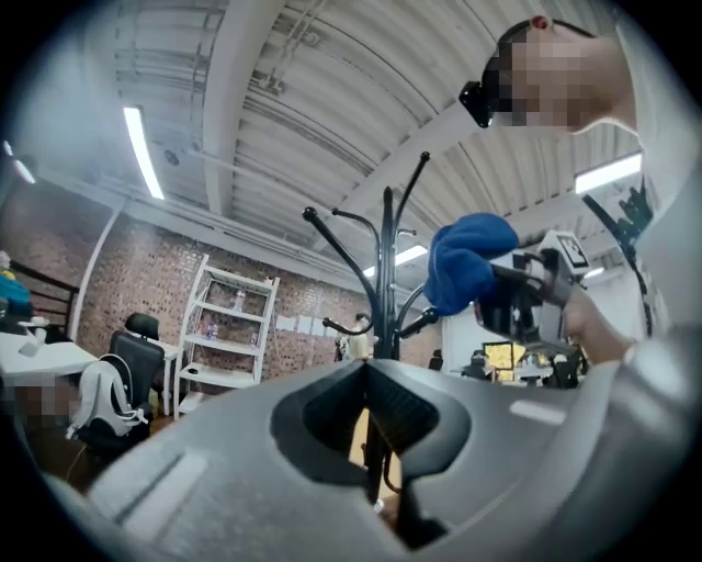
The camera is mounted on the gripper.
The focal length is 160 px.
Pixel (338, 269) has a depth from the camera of 292 cm.
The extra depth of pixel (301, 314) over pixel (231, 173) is 115 cm.
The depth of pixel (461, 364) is 409 cm.
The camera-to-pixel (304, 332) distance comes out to 260 cm.
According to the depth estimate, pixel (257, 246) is 247 cm from the camera.
